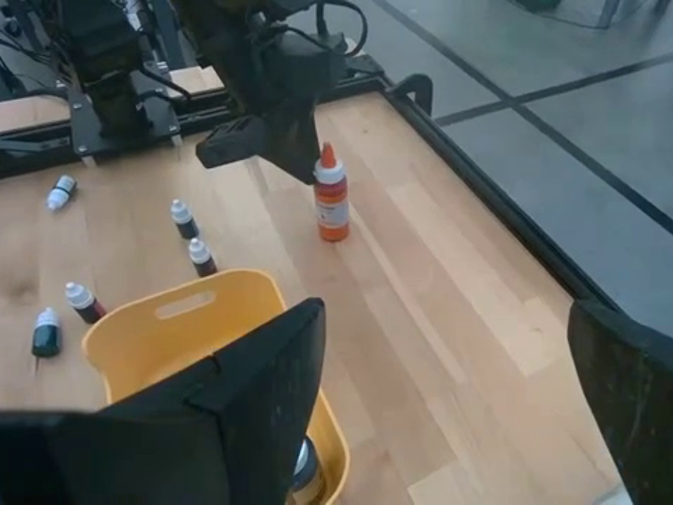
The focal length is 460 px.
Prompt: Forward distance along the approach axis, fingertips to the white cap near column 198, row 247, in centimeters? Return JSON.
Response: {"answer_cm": 33.7}

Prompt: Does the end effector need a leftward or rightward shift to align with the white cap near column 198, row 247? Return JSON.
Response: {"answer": "left"}

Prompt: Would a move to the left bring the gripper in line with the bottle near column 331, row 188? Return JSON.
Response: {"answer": true}

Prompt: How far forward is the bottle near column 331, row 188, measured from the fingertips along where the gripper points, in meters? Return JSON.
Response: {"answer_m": 0.355}

